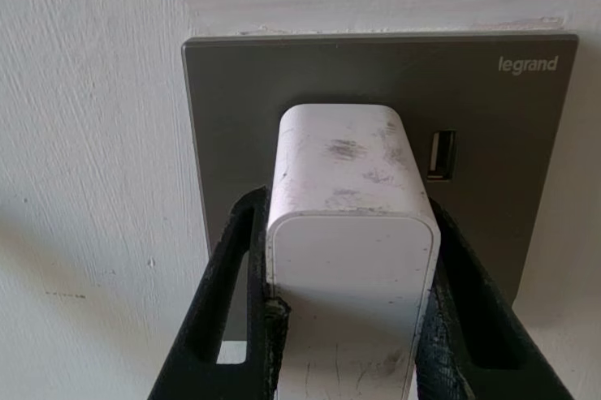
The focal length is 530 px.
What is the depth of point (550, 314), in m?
0.154
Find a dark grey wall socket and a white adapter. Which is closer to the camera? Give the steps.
Dark grey wall socket: pixel (502, 143), depth: about 11.5 cm
White adapter: pixel (352, 272), depth: about 8.6 cm
Comparison: 8.6 < 11.5
Answer: white adapter
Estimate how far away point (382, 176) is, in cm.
8.9
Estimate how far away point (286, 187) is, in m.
0.088
